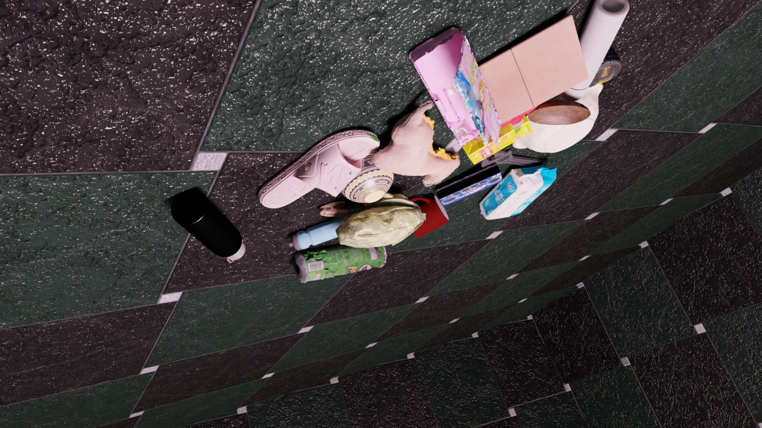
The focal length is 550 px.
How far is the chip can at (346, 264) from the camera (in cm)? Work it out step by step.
Opposite edges: (295, 267), (386, 252)
Physical size across the view ≈ 22.1 cm
Size in the image = √((386 − 295)² + (267 − 252)²) = 92 px
Depth = focal length × physical size / size in the image = 550 × 22.1 / 92 = 132.1 cm
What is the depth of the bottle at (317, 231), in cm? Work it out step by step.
Opposite edges: (291, 239), (343, 220)
Physical size across the view ≈ 11.9 cm
Size in the image = √((343 − 291)² + (239 − 220)²) = 55 px
Depth = focal length × physical size / size in the image = 550 × 11.9 / 55 = 119.0 cm
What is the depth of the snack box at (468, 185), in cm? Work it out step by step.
Opposite edges: (438, 198), (500, 171)
Physical size across the view ≈ 15.6 cm
Size in the image = √((500 − 438)² + (198 − 171)²) = 68 px
Depth = focal length × physical size / size in the image = 550 × 15.6 / 68 = 126.2 cm
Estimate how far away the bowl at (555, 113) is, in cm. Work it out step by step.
Opposite edges: (528, 114), (590, 114)
Physical size across the view ≈ 11.9 cm
Size in the image = 590 − 528 = 62 px
Depth = focal length × physical size / size in the image = 550 × 11.9 / 62 = 105.6 cm
